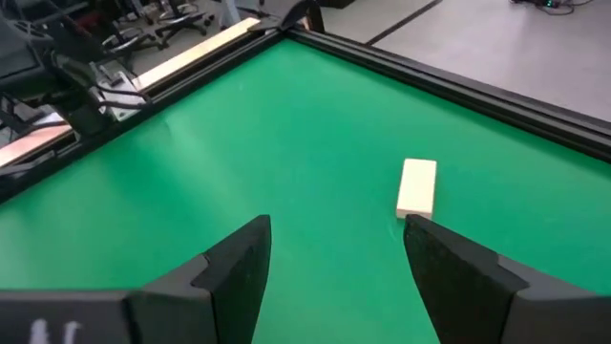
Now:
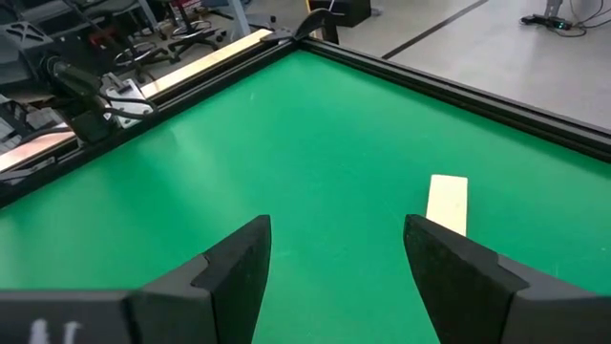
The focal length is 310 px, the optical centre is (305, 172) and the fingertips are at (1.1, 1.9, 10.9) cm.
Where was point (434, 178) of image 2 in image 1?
[407, 163]
